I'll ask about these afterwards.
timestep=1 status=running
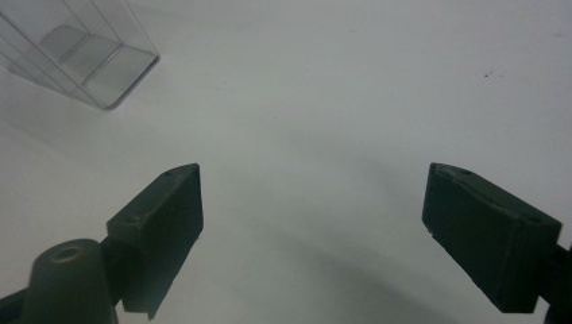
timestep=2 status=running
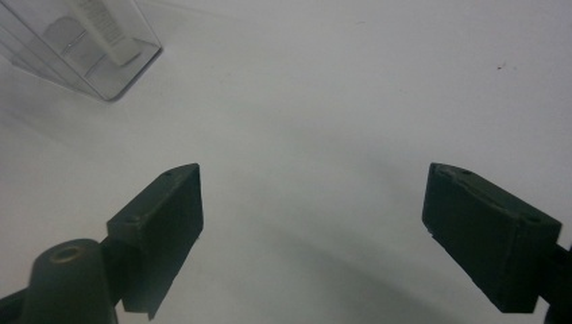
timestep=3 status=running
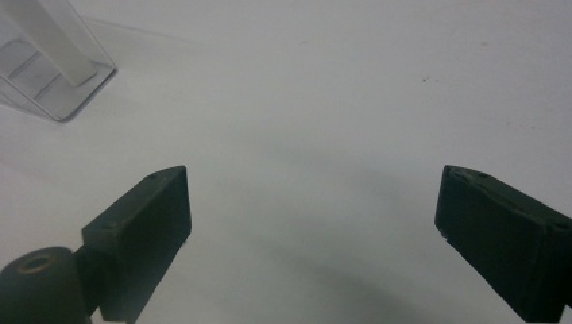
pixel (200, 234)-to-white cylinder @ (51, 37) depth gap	37 millimetres
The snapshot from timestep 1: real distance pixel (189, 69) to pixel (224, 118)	57 millimetres
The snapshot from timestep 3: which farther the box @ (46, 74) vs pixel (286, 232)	The box @ (46, 74)
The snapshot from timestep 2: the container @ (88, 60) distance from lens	196 millimetres
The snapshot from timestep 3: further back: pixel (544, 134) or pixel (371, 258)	Pixel (544, 134)
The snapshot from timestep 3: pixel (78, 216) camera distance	162 millimetres
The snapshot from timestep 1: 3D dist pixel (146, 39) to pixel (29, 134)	106 millimetres
